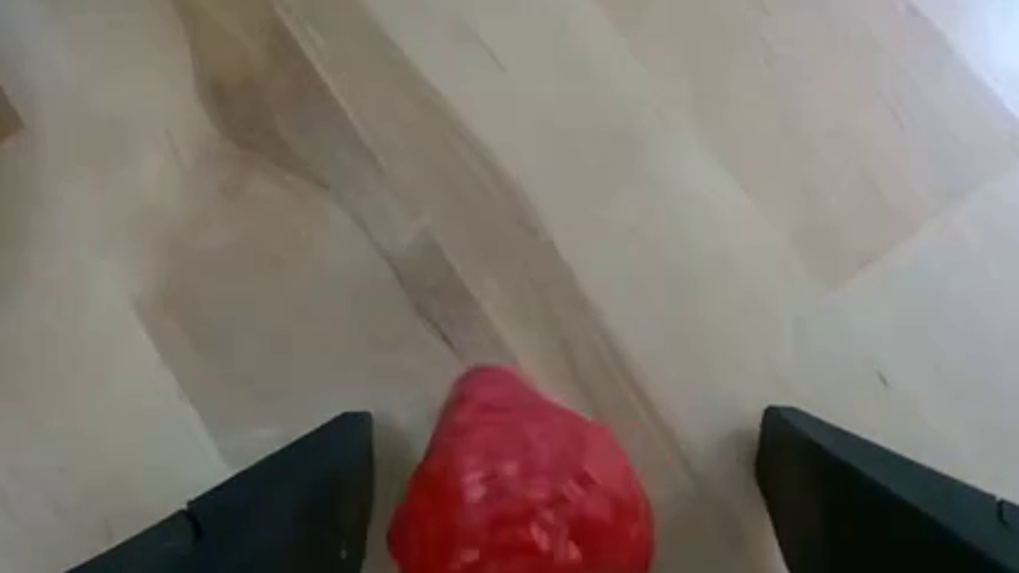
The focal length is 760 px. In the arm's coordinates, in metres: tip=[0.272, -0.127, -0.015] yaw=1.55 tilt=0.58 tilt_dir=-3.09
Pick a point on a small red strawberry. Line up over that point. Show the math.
Small red strawberry: pixel (522, 499)
Going straight down, the gripper lands at: (585, 450)
Gap right in the image ~ -0.008 m
Gap up in the image ~ -0.007 m
Image right, in the arm's axes = (cos(yaw), sin(yaw)) = (cos(1.55), sin(1.55)) = (0.021, 1.000)
Image up, in the arm's axes = (-sin(yaw), cos(yaw)) = (-1.000, 0.021)
Move = gap right * image right + gap up * image up = -0.008 * (0.021, 1.000) + (-0.007) * (-1.000, 0.021) = (0.007, -0.008) m
New position = tip + move = (0.272, -0.127) + (0.007, -0.008) = (0.279, -0.135) m
Length of the move = sqrt(0.007**2 + (-0.008)**2) = 0.011 m
Already lined up (within 0.02 m)? 0.011 < 0.02, so yes
